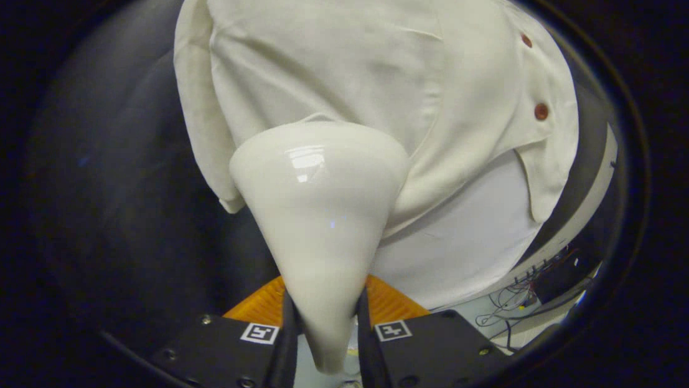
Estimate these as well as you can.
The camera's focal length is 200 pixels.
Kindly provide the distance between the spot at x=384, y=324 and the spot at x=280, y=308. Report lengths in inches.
2.2 inches
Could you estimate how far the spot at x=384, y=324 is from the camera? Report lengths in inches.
2.7 inches
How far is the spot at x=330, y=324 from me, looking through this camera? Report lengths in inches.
3.5 inches
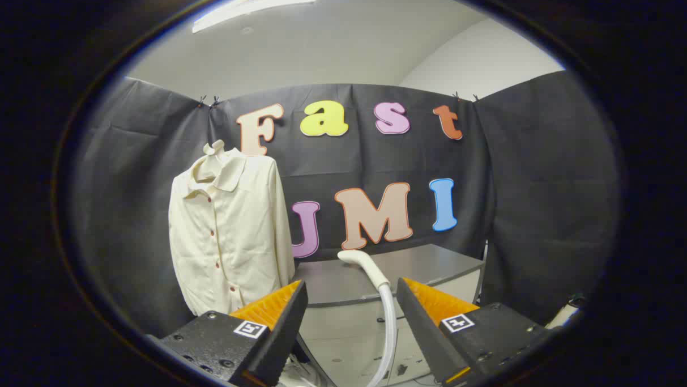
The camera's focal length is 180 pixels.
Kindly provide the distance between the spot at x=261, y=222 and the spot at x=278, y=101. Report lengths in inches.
32.5 inches
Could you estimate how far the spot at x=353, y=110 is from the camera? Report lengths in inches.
34.2 inches
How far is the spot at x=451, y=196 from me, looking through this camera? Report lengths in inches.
34.4 inches
